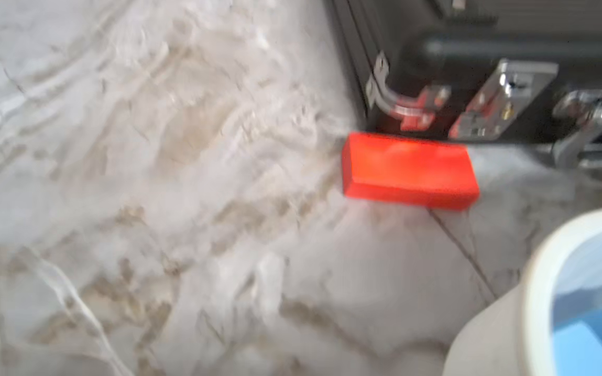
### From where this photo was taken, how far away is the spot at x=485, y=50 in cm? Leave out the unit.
16.0

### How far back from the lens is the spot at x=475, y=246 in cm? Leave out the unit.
18.2

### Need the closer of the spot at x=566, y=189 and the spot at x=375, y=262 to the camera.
spot at x=375, y=262

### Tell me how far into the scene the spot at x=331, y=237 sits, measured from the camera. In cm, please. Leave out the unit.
16.8

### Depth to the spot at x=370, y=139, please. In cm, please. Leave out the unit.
18.6

